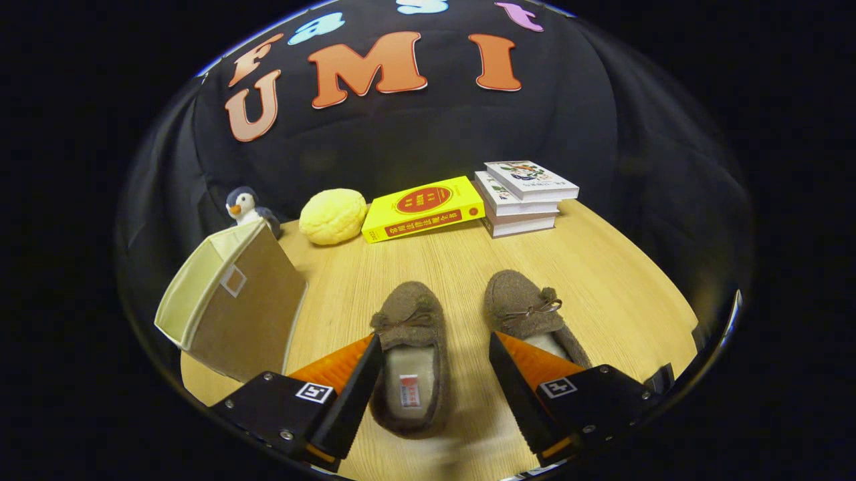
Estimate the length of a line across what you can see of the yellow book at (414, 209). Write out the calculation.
Physical size ≈ 25.8 cm
Edges: (364, 221), (479, 195)
Apparent size = sqrt((479 - 364)^2 + (221 - 195)^2) = 118 px
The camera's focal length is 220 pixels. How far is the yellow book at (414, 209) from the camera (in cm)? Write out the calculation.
Depth = focal length * physical size / apparent size = 220 * 25.8 / 118 = 48.1 cm
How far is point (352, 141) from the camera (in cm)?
58.0
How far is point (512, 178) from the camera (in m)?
0.467
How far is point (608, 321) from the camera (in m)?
0.227
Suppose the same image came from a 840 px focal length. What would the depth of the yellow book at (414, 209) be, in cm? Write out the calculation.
Depth = focal length * physical size / apparent size = 840 * 25.8 / 118 = 183.7 cm
